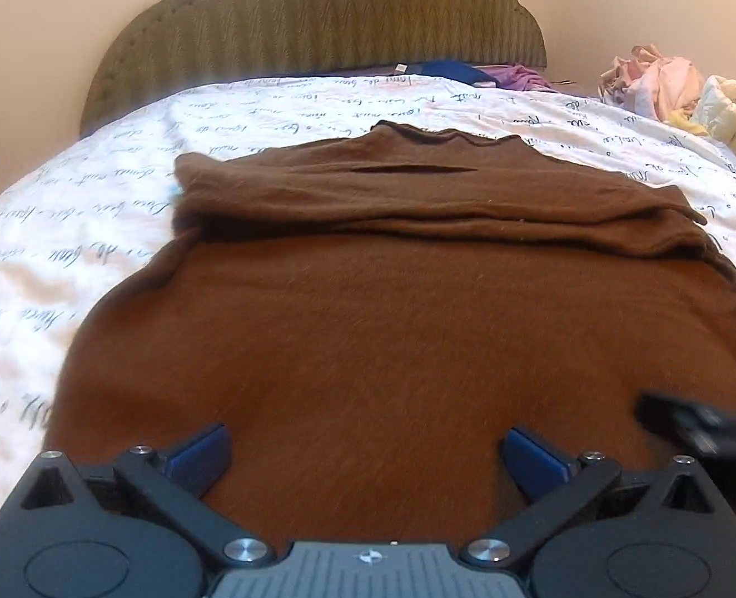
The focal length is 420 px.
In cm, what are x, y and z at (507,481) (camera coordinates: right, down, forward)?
(4.5, 5.8, 11.9)

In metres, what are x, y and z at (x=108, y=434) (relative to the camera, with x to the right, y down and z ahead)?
(-0.098, 0.049, 0.127)

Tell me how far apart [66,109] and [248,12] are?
1.773 ft

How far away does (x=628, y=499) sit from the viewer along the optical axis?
7.6cm

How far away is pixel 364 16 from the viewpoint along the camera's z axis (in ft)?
3.716

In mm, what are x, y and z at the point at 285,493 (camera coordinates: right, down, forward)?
(-26, 60, 116)

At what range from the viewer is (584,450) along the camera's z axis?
126 millimetres

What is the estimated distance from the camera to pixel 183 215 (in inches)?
8.97

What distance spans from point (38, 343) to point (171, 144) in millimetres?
301

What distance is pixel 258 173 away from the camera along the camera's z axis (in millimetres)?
255

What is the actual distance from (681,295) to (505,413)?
0.533ft

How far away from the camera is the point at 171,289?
0.199 m

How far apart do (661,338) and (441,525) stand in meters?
0.152

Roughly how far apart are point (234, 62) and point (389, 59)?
0.573 m

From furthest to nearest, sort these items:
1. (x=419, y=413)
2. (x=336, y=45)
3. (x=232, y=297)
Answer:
(x=336, y=45) → (x=232, y=297) → (x=419, y=413)

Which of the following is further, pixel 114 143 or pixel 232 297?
pixel 114 143

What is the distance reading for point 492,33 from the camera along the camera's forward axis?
152.4 cm

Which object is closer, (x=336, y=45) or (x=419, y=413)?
(x=419, y=413)

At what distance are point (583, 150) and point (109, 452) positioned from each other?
0.520 m

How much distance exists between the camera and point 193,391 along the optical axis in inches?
5.82

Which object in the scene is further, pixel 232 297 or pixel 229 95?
pixel 229 95

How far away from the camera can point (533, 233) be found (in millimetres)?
242

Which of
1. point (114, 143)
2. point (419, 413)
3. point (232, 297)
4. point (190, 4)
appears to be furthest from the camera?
point (190, 4)
